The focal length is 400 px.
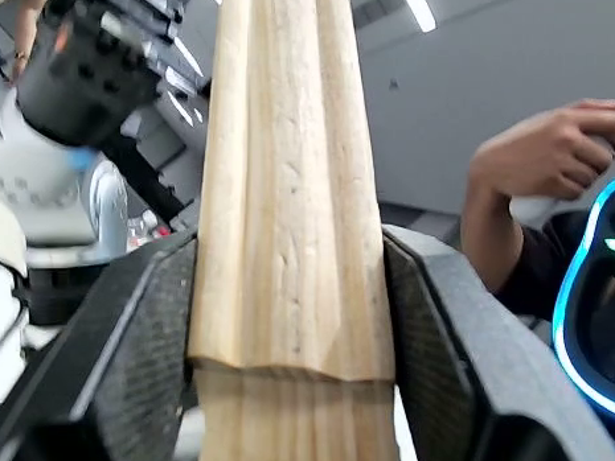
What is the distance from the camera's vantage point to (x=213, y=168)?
0.10 metres

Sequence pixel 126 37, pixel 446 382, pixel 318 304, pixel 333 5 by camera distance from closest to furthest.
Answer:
pixel 446 382 < pixel 318 304 < pixel 333 5 < pixel 126 37

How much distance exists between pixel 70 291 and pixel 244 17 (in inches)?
9.33

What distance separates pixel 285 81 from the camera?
10.6 cm

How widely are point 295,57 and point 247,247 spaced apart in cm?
5.8

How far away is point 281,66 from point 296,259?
56 mm

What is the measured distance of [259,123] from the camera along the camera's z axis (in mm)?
100

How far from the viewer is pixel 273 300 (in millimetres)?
79

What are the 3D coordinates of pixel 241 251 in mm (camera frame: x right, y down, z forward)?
(-14, 4, 85)

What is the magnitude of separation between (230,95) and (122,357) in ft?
0.23

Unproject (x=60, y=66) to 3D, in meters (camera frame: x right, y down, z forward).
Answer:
(-0.122, -0.081, 0.202)

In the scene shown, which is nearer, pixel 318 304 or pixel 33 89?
pixel 318 304

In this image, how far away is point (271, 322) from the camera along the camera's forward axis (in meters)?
0.08

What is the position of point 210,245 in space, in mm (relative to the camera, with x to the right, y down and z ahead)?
(-21, 3, 86)

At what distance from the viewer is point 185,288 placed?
80 mm

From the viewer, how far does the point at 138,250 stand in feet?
0.25

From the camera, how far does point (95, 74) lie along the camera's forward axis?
0.679ft

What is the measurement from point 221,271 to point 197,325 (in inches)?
0.46

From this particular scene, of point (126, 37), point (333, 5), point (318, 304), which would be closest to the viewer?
point (318, 304)

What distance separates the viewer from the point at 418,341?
68 millimetres

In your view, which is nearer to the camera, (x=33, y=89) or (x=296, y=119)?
(x=296, y=119)

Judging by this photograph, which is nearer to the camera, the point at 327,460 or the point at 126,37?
the point at 327,460
